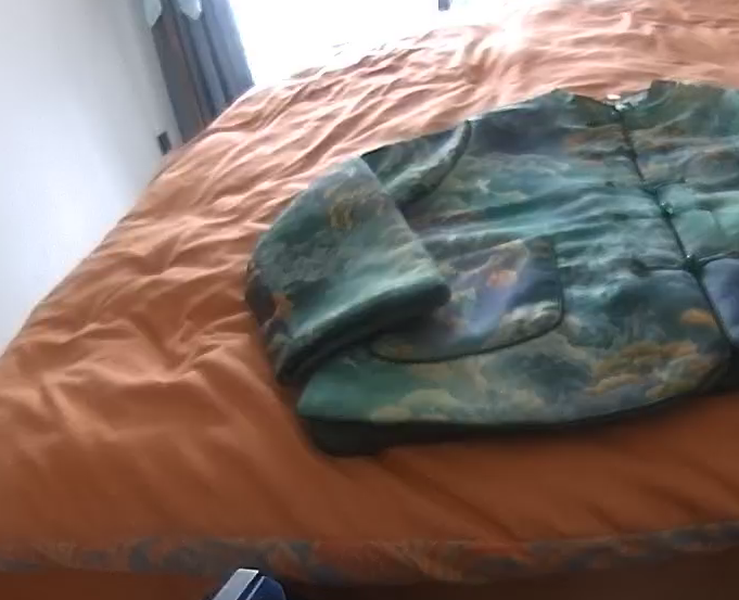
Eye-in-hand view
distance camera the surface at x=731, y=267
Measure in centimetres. 39 centimeters
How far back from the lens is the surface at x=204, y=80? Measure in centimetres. 279 centimeters
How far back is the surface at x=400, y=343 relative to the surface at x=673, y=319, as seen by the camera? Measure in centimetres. 7 centimeters
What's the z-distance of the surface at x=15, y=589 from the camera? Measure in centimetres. 48 centimeters
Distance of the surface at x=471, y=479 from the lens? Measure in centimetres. 36 centimeters
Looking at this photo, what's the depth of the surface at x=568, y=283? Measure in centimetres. 44 centimeters
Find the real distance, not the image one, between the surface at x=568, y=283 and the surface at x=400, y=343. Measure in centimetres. 12 centimeters
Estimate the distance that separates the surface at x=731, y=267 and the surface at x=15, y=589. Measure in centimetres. 61 centimeters
